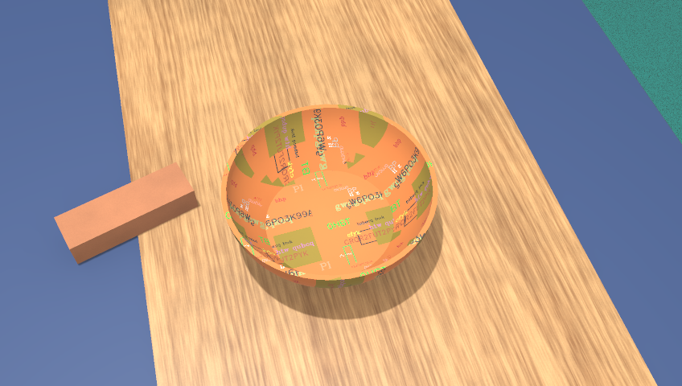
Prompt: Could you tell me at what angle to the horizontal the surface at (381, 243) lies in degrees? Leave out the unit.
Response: 0

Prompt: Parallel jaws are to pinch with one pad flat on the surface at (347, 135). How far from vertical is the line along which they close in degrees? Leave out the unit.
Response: 63

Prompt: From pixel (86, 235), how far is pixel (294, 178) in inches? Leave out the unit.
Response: 5.8

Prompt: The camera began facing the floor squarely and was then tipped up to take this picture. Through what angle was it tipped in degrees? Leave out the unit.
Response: 35

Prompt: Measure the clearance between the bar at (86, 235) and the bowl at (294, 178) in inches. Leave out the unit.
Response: 1.3

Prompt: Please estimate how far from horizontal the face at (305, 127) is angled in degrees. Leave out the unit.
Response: 69

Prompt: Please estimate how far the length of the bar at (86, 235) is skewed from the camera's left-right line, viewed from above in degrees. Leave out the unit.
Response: 32

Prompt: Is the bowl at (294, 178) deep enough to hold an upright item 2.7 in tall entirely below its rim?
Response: No.

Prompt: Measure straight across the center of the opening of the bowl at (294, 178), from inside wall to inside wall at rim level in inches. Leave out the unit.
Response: 5.2

